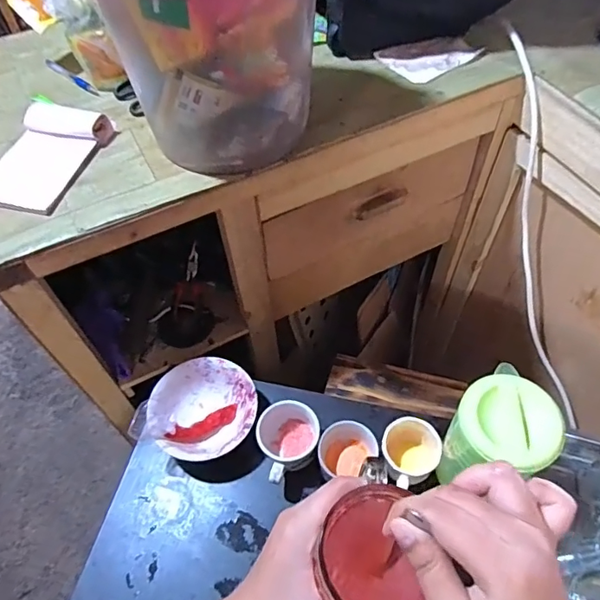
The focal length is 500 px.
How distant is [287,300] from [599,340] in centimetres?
53.2

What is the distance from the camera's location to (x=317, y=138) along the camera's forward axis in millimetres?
657

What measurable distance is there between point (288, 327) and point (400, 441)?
0.39 m

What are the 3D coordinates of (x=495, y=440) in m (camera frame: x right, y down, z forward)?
(0.211, 0.151, 0.528)

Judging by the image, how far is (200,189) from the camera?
0.63 meters

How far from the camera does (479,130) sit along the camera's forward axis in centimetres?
79.4

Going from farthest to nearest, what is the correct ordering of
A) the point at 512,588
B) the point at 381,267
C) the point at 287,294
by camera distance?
1. the point at 381,267
2. the point at 287,294
3. the point at 512,588

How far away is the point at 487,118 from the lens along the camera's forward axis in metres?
0.78

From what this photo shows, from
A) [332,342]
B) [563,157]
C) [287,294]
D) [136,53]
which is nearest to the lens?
[136,53]

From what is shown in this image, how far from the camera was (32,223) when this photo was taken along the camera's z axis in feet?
1.96

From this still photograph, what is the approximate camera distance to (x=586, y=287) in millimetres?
802

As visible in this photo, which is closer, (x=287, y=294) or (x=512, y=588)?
(x=512, y=588)

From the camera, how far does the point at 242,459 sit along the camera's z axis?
0.72 meters

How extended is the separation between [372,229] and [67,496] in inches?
43.73

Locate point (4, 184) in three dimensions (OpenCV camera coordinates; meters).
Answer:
(-0.381, -0.148, 0.650)

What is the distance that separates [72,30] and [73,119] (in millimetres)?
114

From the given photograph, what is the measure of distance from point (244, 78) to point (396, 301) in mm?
637

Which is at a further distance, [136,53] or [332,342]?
[332,342]

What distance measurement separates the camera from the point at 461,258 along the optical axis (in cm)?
103.6

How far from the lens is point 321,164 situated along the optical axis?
670 mm

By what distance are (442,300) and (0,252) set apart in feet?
2.91

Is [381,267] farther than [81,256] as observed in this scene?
Yes

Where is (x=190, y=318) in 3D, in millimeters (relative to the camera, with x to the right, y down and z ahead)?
(-192, 33, 874)
